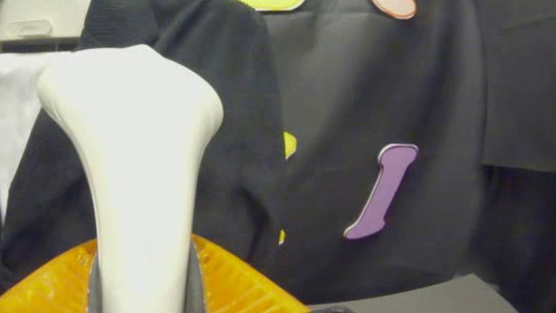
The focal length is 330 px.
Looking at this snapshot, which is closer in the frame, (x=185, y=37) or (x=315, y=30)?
(x=185, y=37)

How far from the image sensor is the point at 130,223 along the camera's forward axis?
109mm

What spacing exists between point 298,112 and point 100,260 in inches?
24.63

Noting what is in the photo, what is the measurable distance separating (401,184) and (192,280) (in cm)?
81.0

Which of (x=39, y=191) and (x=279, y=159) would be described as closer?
(x=39, y=191)

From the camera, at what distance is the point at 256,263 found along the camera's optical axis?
0.264 m

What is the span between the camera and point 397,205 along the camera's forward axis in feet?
2.756

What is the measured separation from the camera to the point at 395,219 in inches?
33.39

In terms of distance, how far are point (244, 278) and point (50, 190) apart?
0.163 meters

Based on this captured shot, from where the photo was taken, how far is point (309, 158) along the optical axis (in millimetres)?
728

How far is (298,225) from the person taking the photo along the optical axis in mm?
778

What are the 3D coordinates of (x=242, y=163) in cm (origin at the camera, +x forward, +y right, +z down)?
(24.2, -2.6, 0.6)

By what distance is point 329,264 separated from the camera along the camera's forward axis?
85.0 cm

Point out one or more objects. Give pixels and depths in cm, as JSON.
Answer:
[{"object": "garment steamer", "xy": [132, 184], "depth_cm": 11.3}, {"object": "white shirt panel", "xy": [9, 127], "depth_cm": 20.3}]

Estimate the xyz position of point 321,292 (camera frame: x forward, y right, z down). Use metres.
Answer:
(0.884, 0.165, 0.449)

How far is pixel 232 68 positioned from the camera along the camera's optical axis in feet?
0.800

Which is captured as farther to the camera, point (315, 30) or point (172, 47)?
point (315, 30)

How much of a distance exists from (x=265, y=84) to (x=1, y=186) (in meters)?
0.241
